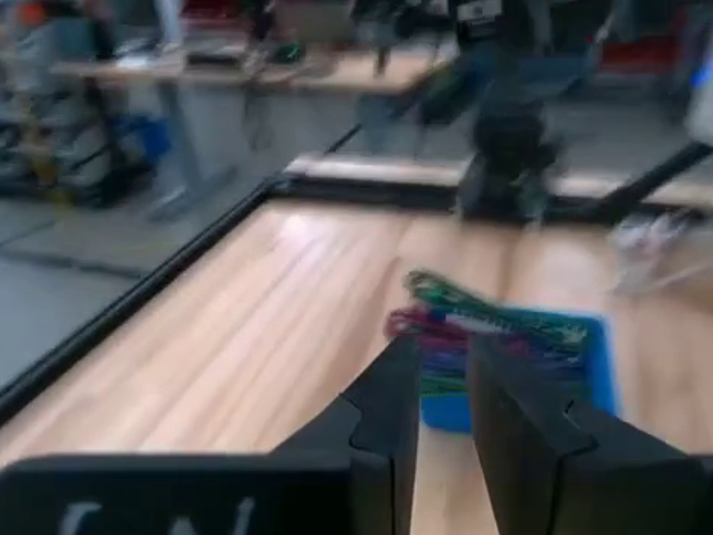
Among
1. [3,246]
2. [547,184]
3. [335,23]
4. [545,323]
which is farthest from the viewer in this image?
[3,246]

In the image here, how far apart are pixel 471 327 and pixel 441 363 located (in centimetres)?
4.4

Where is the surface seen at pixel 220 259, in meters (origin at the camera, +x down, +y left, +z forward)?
(-0.011, 0.175, 0.662)

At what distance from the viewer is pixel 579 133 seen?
3.215m

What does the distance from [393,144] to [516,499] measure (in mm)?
2406

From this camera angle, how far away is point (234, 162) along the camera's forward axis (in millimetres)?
3219

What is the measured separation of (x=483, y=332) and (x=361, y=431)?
13.25 inches

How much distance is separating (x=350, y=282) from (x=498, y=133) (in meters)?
0.267

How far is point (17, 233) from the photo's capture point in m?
2.738

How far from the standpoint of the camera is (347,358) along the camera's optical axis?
481mm

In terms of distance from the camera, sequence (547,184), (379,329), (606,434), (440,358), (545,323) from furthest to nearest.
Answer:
(547,184) → (379,329) → (545,323) → (440,358) → (606,434)

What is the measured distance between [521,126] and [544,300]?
9.07 inches

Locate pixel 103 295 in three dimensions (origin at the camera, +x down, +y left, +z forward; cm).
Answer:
(12.1, 106.6, 218.4)

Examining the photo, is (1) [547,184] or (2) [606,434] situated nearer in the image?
(2) [606,434]

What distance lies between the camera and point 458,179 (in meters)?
0.773

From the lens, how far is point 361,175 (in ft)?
2.706

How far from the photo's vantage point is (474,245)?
0.637m

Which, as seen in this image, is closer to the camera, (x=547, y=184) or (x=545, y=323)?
(x=545, y=323)

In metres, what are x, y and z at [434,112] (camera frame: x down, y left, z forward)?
(-0.611, -0.310, 1.935)

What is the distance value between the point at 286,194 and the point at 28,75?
233.9cm

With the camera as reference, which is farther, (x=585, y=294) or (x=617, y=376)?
(x=585, y=294)

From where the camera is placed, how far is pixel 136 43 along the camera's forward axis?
260.5cm

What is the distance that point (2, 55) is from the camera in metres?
2.476
